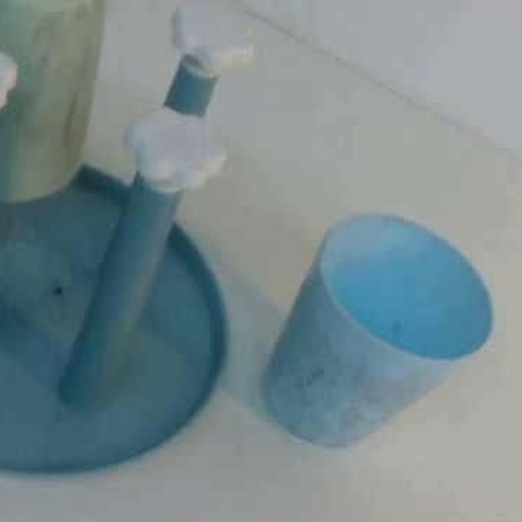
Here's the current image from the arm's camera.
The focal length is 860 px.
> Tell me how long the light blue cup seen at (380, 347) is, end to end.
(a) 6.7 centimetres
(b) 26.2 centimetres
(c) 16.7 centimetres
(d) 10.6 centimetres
(d)
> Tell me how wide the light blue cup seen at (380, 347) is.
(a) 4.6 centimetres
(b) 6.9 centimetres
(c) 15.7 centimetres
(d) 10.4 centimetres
(b)
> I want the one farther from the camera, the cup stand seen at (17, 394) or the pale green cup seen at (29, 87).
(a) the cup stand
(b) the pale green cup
(a)
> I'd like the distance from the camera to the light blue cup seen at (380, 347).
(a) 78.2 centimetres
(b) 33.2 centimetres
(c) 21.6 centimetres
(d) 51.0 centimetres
(b)
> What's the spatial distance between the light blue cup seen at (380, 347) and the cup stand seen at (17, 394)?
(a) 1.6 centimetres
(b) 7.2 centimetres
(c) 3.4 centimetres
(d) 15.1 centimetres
(d)
